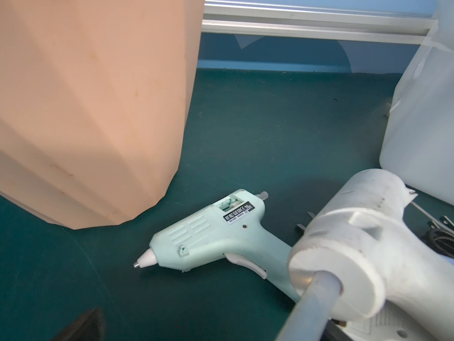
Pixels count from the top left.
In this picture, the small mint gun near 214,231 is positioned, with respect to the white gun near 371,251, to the left.
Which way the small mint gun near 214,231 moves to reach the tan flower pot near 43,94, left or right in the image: left.
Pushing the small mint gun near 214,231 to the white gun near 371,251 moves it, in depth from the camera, closer
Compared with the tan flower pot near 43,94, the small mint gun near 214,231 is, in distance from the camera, farther.
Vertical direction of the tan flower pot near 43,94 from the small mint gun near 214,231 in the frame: up
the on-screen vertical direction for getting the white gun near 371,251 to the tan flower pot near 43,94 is up
